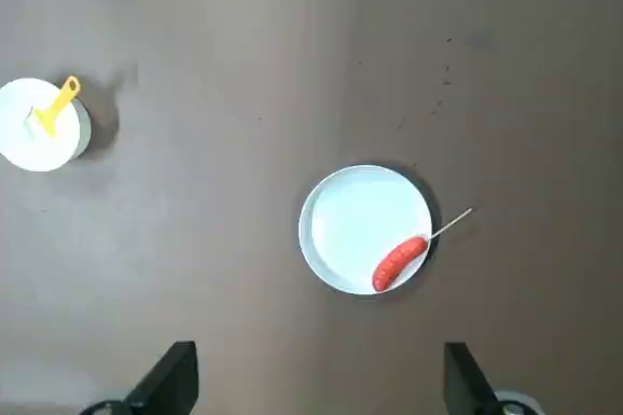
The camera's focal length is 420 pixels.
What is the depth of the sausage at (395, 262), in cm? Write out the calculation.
Actual size ≈ 9.5 cm
Opposite edges: (373, 285), (422, 236)
Apparent size = √((422 - 373)² + (285 - 236)²) = 69 px
Distance from the camera = focal length · actual size / apparent size = 420 · 9.5 / 69 = 57.8 cm
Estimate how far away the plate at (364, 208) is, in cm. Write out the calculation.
Actual size ≈ 18.4 cm
Opposite edges: (316, 274), (404, 175)
Apparent size = √((404 - 316)² + (274 - 175)²) = 132 px
Distance from the camera = focal length · actual size / apparent size = 420 · 18.4 / 132 = 58.5 cm
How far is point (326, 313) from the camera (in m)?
0.616
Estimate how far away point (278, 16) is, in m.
0.552
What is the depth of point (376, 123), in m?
0.572
